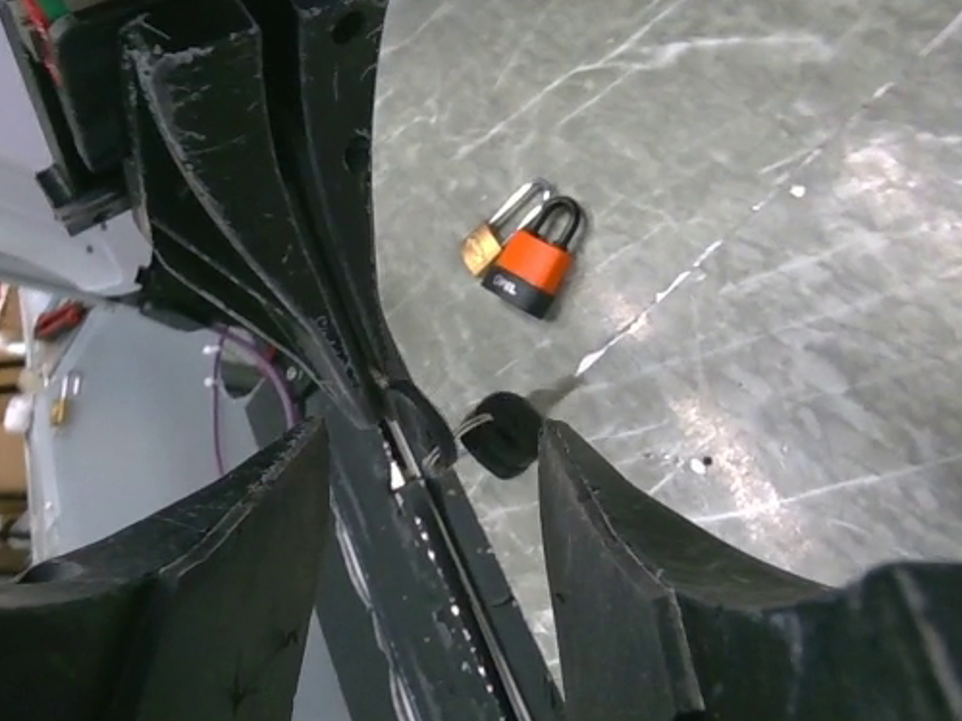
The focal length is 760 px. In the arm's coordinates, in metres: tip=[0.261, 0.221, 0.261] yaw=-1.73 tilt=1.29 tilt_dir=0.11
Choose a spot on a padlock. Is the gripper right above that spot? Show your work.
Padlock: at (529, 270)
Going straight down, the gripper lands at: (843, 516)
Error right in the image: about -0.146 m
Error up in the image: about 0.148 m
Image right, in the arm's axes = (cos(yaw), sin(yaw)) = (cos(-1.73), sin(-1.73)) = (-0.159, -0.987)
Image up, in the arm's axes = (-sin(yaw), cos(yaw)) = (0.987, -0.159)
Move = error right * image right + error up * image up = -0.146 * (-0.159, -0.987) + 0.148 * (0.987, -0.159) = (0.169, 0.121) m
Target = tip + move = (0.261, 0.221) + (0.169, 0.121) = (0.430, 0.342) m
Length of the move = sqrt(0.169^2 + 0.121^2) = 0.208 m
Lined up (within 0.02 m)? 0.208 >= 0.02, so no
